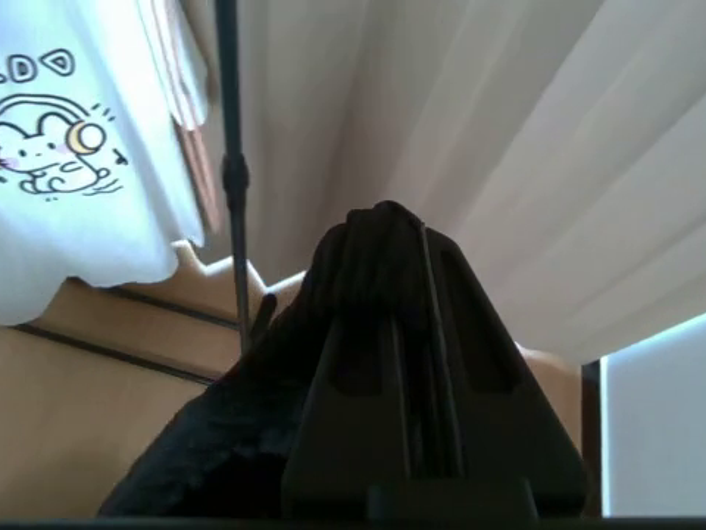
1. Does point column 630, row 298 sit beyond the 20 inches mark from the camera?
yes
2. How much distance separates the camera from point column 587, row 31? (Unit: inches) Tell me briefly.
About 22.2 inches from the camera.
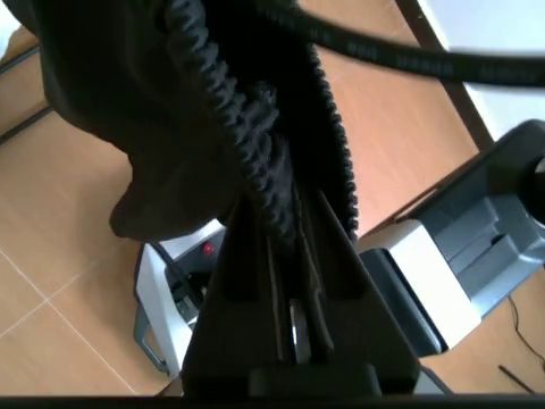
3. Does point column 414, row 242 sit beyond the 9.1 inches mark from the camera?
yes
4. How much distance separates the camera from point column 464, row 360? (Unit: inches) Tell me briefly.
About 66.7 inches from the camera.
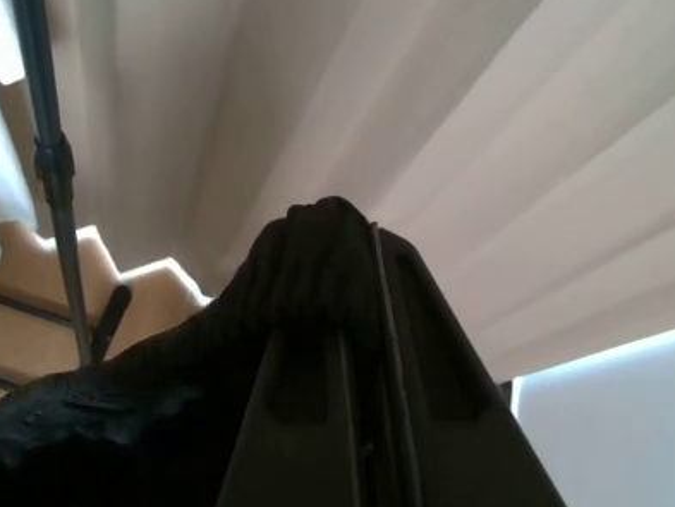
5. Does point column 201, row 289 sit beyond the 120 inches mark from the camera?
no
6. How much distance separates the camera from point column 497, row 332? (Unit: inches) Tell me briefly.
About 47.0 inches from the camera.
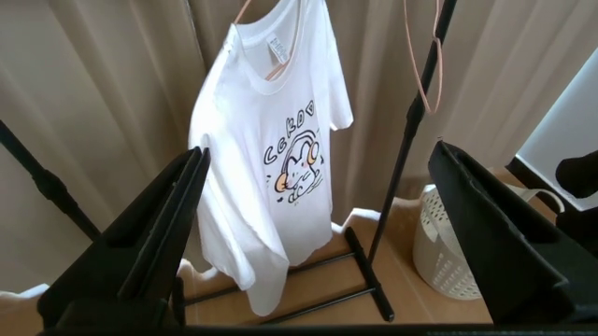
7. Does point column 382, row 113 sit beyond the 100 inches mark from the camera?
no
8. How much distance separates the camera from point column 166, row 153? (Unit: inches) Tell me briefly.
About 32.8 inches from the camera.
